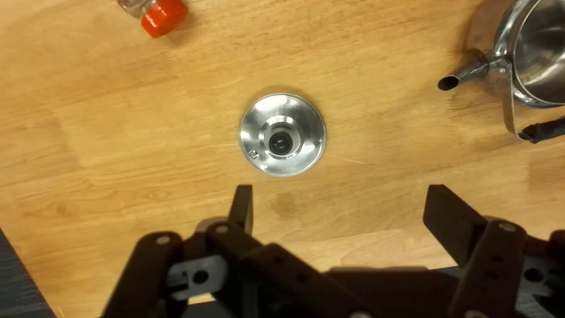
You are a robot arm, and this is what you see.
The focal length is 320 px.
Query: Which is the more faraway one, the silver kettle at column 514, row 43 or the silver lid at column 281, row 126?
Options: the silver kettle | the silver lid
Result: the silver lid
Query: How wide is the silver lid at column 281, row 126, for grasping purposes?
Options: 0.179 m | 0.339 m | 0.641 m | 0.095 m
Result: 0.095 m
